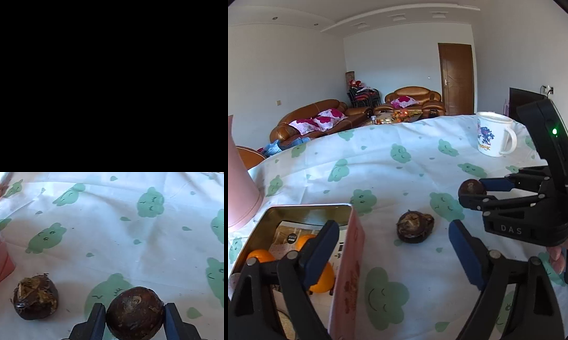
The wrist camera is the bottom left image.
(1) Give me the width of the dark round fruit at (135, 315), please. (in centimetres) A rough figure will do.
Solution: Around 4 cm across.
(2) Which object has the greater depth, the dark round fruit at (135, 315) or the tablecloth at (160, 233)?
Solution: Looks like the tablecloth.
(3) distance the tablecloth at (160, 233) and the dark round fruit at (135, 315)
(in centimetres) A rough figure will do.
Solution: They're about 15 cm apart.
